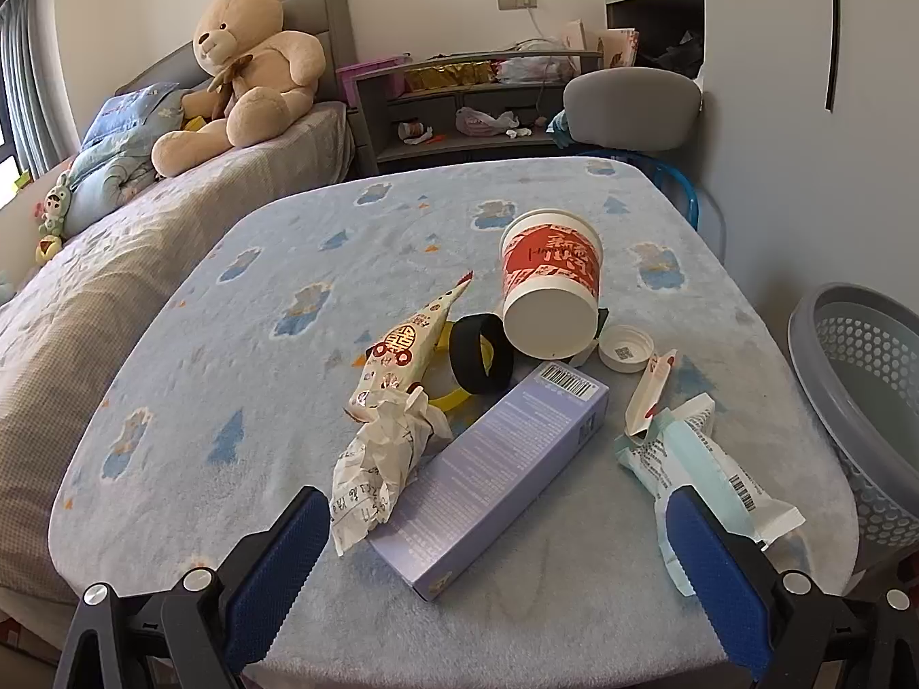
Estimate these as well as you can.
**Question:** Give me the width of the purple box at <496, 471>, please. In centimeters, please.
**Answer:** About 5.1 cm

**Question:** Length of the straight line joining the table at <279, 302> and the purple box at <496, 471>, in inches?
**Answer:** About 12.7 in

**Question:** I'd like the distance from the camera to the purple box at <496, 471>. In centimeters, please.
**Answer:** About 20.0 cm

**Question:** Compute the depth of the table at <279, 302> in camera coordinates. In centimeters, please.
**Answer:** About 38.8 cm

